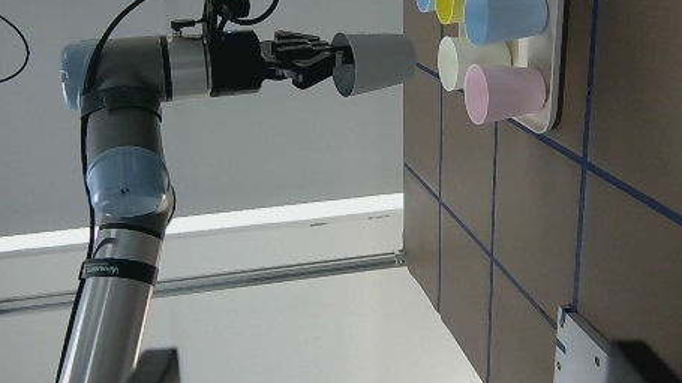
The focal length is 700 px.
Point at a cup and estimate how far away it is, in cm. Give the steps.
Pixel: (499, 93)
Endpoints: (465, 94), (546, 94)
Size in pixels = 546 - 465 = 81 px
Physical size ≈ 9.9 cm
Depth = focal length × physical size / size in pixels = 700 × 9.9 / 81 = 85.6 cm
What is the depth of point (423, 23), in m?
1.324
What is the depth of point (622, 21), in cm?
70.6
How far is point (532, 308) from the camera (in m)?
0.964
